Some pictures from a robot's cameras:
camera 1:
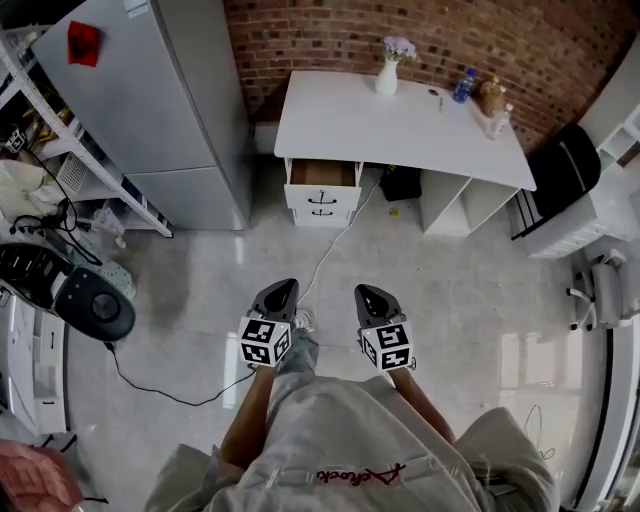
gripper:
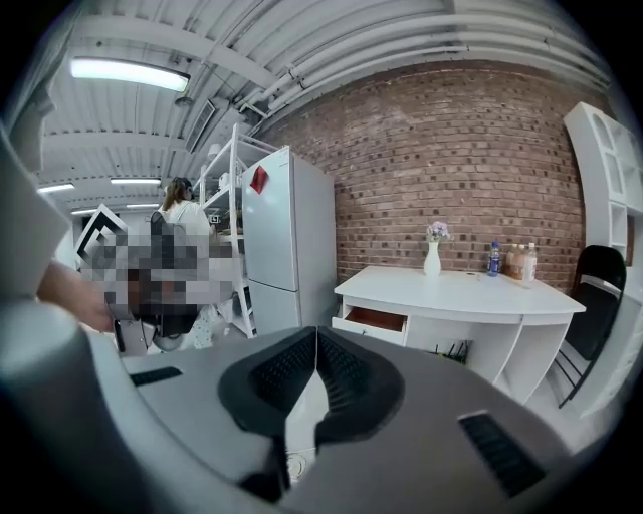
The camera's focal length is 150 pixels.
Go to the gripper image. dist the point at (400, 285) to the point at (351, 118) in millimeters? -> 1436 millimeters
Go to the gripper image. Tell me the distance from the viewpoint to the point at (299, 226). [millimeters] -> 874 millimeters
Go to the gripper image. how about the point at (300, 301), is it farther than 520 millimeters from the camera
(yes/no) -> yes
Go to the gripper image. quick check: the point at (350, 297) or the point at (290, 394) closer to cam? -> the point at (290, 394)
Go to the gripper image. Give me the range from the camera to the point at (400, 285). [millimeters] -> 707 millimeters
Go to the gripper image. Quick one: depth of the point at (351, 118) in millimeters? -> 1087 millimeters
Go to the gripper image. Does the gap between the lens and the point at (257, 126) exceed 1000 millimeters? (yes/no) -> yes
